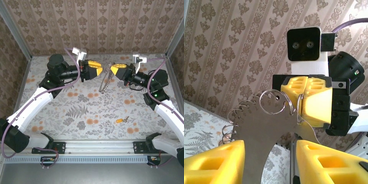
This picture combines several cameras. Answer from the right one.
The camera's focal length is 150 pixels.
measured depth of pixel [205, 90] ... 30.0 inches.
pixel [296, 33] camera distance ... 7.6 inches.
pixel [361, 141] depth value ... 18.2 inches.
closer: pixel [281, 70] or pixel [267, 170] ... Pixel [267, 170].
pixel [207, 8] z distance from camera ... 24.5 inches.
range pixel [361, 141] to pixel [205, 90] ... 28.0 inches.
